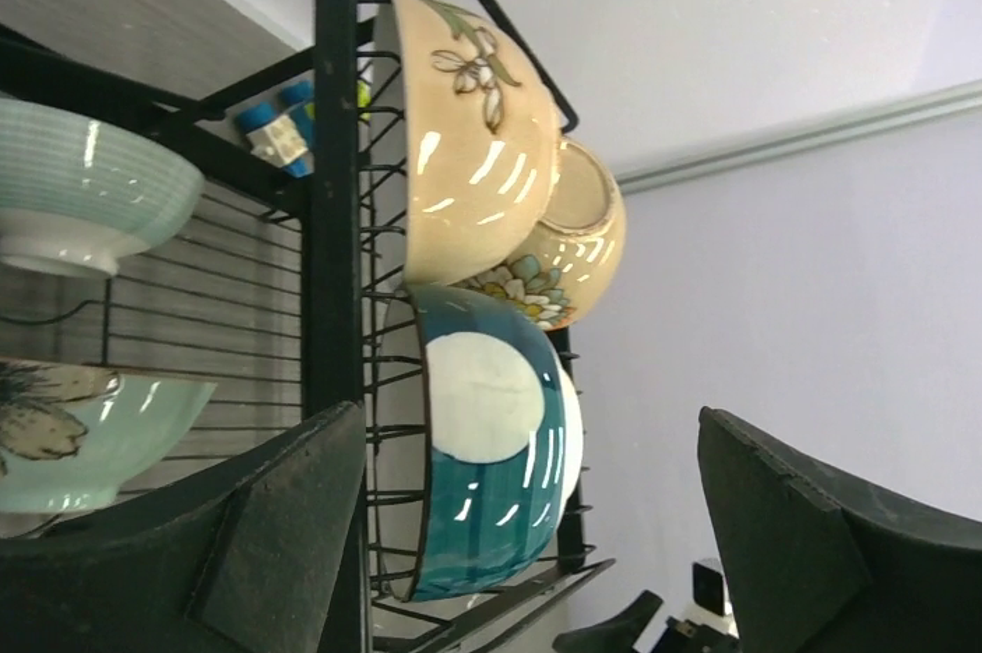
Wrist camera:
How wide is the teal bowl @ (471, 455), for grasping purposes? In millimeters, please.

59

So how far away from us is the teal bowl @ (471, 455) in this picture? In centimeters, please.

17.2

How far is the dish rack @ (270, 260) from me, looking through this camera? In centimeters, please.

48.1

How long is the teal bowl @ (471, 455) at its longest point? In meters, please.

0.098

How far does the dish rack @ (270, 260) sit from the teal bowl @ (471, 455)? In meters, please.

0.378

